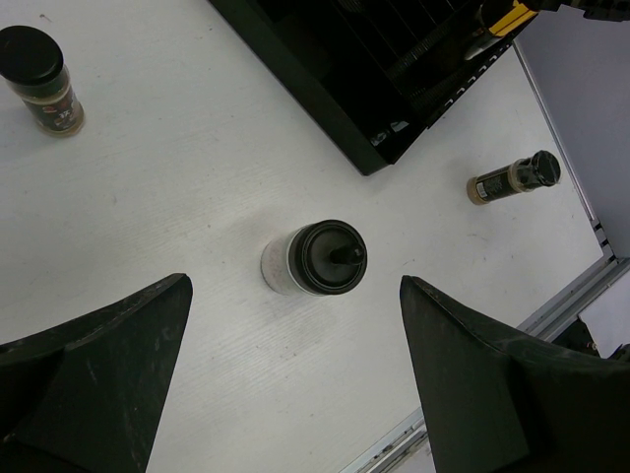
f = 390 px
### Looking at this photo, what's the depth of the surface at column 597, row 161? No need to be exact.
approximately 62 centimeters

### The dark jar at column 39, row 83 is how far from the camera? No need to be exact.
approximately 26 centimeters

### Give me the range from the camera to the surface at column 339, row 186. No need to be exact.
approximately 44 centimeters

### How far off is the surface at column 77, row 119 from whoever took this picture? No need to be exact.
approximately 34 centimeters

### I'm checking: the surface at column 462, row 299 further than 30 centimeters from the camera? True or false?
true

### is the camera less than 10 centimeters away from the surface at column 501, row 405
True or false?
true

